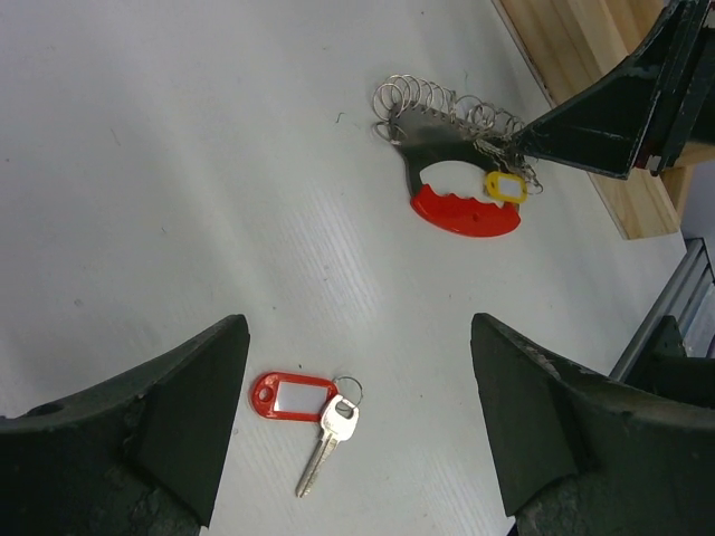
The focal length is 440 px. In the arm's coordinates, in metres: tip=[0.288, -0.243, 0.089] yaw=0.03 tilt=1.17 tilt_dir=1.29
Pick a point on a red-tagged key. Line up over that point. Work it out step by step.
Red-tagged key: pixel (322, 422)
Spot straight below the gripper: (263, 332)
Error right in the picture ≈ 0.034 m
Error up in the picture ≈ -0.045 m
Picture right, in the arm's axes = (cos(yaw), sin(yaw)) = (cos(0.03), sin(0.03)) = (1.000, 0.030)
Picture up, in the arm's axes = (-sin(yaw), cos(yaw)) = (-0.030, 1.000)
Move = error right · picture right + error up · picture up = 0.034 · (1.000, 0.030) + (-0.045) · (-0.030, 1.000) = (0.035, -0.044) m
New position = tip + move = (0.288, -0.243) + (0.035, -0.044) = (0.323, -0.287) m
Distance to move = √(0.035² + (-0.044)²) = 0.056 m
Lined up to begin with (within 0.02 m)? 0.056 ≥ 0.02, so no
